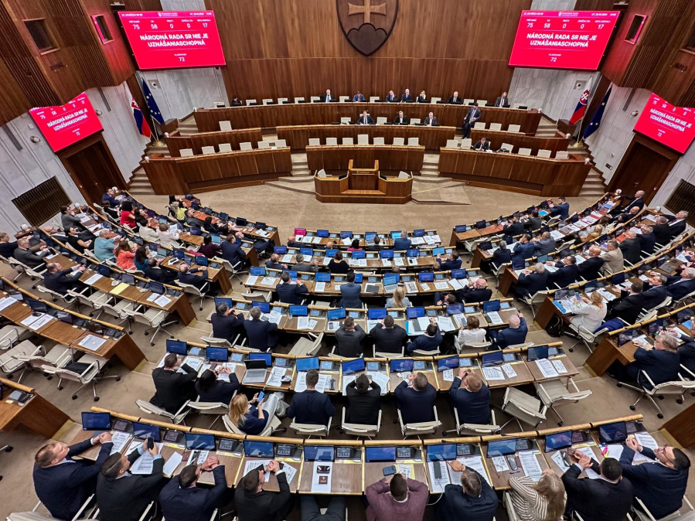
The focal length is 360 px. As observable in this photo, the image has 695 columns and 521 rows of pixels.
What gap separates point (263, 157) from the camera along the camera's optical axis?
14.6 metres

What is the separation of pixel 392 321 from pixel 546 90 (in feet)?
52.9

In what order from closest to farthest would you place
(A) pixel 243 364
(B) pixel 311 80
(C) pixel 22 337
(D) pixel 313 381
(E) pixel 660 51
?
(D) pixel 313 381, (A) pixel 243 364, (C) pixel 22 337, (E) pixel 660 51, (B) pixel 311 80

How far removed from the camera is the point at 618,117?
42.5 feet

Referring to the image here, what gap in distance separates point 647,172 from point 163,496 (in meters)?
15.5

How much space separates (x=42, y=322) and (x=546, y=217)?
12.5 m

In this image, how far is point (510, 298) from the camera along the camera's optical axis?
23.0 ft

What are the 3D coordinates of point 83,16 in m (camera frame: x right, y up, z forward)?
(-8.20, 7.60, 11.18)

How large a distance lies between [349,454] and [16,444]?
5.14 m

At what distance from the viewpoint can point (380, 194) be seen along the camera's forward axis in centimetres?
1357

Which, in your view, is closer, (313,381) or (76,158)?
(313,381)

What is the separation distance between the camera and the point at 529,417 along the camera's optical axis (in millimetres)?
5296

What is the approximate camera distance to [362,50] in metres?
16.8

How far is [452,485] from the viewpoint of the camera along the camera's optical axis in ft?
13.1

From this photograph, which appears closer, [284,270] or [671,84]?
[284,270]

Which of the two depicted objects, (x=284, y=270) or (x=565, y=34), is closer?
(x=284, y=270)

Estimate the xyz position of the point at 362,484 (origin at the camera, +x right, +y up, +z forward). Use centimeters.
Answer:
(19, -267, 435)

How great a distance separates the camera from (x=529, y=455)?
448 centimetres

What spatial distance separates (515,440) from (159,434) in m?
4.60

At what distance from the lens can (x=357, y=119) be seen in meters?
16.7

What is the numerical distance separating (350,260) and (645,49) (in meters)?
11.8

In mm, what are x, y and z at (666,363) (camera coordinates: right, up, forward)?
(4825, -1553, 5233)

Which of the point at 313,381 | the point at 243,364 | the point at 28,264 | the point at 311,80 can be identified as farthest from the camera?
the point at 311,80
